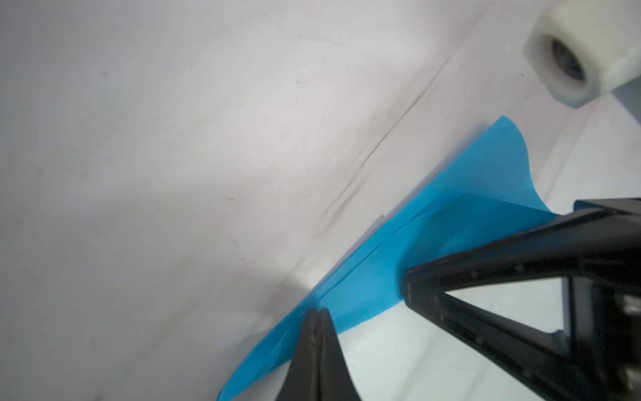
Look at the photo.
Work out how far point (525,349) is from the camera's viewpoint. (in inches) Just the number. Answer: 3.4
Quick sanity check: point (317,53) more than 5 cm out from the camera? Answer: Yes
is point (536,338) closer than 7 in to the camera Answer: Yes
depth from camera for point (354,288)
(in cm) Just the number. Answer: 10.5
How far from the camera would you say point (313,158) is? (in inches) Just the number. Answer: 3.8
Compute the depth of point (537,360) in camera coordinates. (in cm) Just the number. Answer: 8.3
